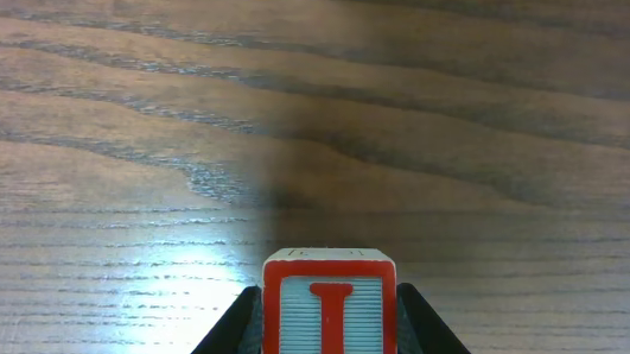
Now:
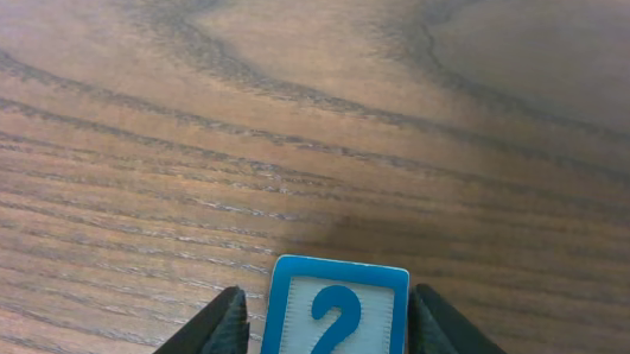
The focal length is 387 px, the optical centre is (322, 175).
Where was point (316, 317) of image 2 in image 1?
moved
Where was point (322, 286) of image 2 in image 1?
moved
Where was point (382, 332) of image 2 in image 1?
moved
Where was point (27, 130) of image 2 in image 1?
out of view
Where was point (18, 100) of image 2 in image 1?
out of view
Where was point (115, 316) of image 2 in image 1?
out of view
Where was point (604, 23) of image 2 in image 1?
out of view
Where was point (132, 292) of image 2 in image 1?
out of view
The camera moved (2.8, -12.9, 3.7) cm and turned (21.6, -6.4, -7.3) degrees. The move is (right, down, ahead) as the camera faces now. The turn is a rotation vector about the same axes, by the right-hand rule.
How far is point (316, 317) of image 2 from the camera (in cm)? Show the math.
Match in image 1: it moved, so can't triangulate
Depth by eye: about 8.0 cm
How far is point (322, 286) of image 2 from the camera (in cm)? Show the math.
Match in image 1: it moved, so can't triangulate
Depth by eye: about 8.1 cm
